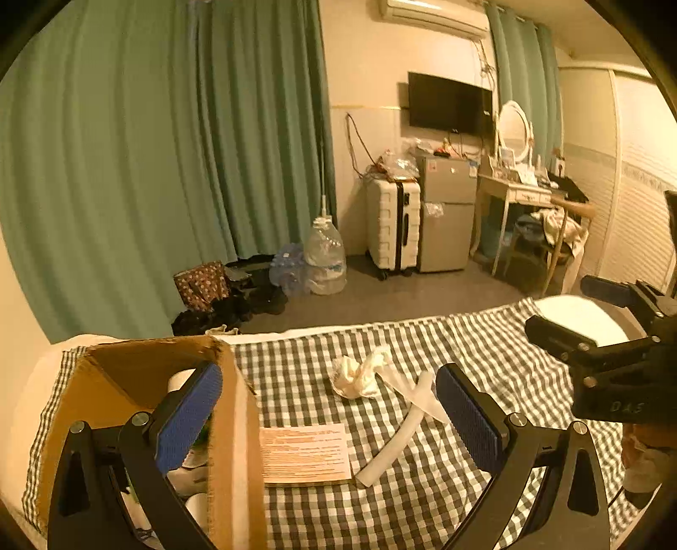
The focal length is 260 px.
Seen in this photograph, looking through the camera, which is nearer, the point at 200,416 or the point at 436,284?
the point at 200,416

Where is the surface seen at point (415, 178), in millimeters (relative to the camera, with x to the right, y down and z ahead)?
(533, -677, 1414)

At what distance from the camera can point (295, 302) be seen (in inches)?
61.18

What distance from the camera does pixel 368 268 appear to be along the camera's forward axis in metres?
1.852

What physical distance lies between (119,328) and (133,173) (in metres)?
0.682

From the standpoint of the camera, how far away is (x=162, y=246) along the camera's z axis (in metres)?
1.172

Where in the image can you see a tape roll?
(180,380)

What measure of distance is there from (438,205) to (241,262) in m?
1.548

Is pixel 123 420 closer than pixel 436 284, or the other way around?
pixel 123 420

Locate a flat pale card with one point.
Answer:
(304, 453)

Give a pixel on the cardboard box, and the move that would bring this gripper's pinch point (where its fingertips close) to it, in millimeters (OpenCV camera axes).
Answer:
[127,367], offset (-254, 63, 117)

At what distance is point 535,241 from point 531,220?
0.147 m

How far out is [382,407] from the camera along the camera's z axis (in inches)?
12.39

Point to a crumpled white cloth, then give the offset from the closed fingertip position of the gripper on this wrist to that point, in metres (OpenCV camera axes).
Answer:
[354,377], offset (0.035, 0.077, 0.189)

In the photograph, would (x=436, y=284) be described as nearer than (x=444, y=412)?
No

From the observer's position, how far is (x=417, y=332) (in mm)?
410

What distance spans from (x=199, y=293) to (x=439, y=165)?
163.4 centimetres

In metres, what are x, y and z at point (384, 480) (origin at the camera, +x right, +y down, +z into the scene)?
(0.065, 0.216, 0.233)

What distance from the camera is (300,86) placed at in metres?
1.390

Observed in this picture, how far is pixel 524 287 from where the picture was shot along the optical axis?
1.493m

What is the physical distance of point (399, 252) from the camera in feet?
5.296

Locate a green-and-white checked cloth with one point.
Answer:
[423, 507]

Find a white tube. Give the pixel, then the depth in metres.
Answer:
[398, 444], 0.266 metres
